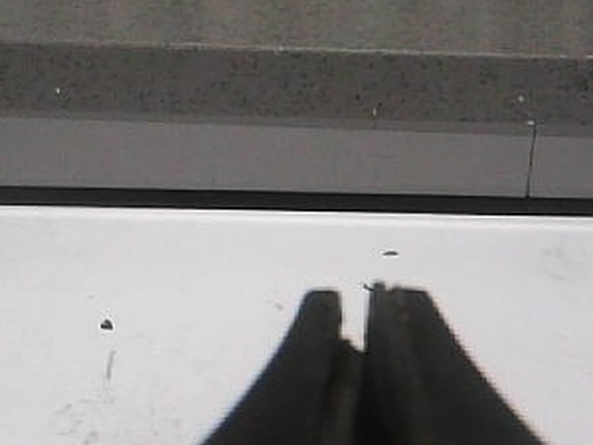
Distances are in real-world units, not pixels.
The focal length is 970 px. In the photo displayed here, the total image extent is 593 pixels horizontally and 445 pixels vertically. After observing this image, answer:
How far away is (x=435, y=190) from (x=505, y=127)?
0.054m

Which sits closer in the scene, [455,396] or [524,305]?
[455,396]

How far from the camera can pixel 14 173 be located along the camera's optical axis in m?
0.543

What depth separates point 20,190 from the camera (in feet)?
1.804

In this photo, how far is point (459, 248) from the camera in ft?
1.654

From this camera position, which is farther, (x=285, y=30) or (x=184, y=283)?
(x=285, y=30)

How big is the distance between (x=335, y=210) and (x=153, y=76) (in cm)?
12.6

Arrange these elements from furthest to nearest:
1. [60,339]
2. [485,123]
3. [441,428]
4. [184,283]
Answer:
[485,123]
[184,283]
[60,339]
[441,428]

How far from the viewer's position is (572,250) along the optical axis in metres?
0.503

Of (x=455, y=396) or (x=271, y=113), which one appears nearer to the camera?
(x=455, y=396)

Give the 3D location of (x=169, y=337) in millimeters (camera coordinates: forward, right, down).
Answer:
(438, -55, 50)

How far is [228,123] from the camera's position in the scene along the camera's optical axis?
51.9 cm

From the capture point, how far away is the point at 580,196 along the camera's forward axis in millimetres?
535

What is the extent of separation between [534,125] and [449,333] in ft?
1.380

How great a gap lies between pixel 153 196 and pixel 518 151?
0.204 meters

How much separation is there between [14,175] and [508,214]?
0.897 feet

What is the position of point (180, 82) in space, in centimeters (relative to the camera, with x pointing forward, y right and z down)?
(50.7, -6.0, -7.3)

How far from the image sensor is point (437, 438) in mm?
85

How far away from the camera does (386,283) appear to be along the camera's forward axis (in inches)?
18.67

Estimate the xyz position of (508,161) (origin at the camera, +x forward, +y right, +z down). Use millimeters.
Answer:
(524, 117, -33)

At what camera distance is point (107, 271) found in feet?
1.592

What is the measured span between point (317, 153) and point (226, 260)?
0.080 m

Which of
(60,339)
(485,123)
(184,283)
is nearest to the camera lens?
(60,339)
